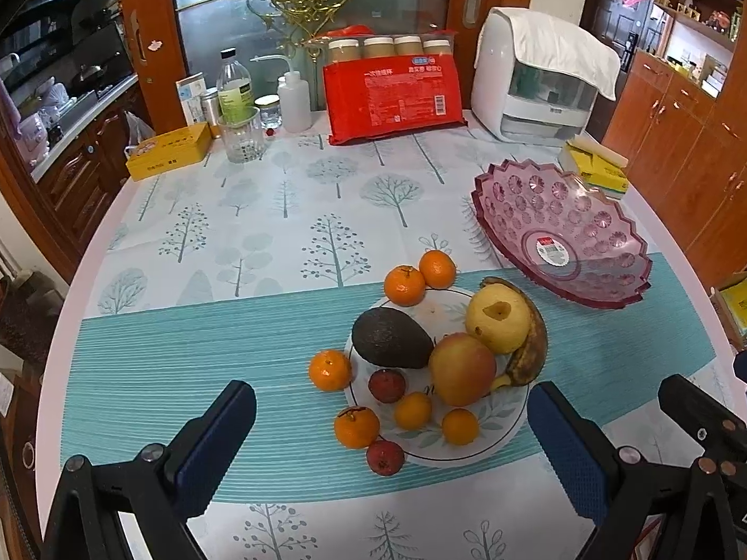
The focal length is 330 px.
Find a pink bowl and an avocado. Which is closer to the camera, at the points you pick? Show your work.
Pink bowl: pixel (569, 238), depth ≈ 44.4 cm
Avocado: pixel (388, 338), depth ≈ 29.2 cm
Comparison: 29.2 < 44.4
Answer: avocado
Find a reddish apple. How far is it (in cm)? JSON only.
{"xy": [385, 457], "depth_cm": 24.7}
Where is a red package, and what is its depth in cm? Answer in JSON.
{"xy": [376, 97], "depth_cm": 50.8}
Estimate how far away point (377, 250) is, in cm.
41.2
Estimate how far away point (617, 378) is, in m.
0.32
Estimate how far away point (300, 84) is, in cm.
52.2
